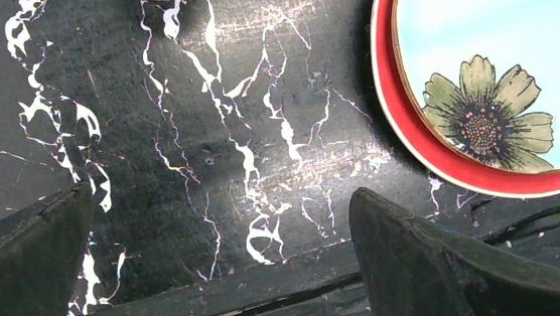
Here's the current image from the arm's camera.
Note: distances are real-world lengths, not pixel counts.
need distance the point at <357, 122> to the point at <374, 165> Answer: Around 3.4 cm.
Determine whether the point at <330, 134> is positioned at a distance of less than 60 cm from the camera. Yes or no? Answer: Yes.
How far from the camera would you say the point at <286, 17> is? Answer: Around 30.6 cm.
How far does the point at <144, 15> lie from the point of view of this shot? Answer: Around 28.8 cm.
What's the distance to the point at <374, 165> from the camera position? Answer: Around 33.0 cm.
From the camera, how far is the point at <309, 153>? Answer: Around 32.0 cm.
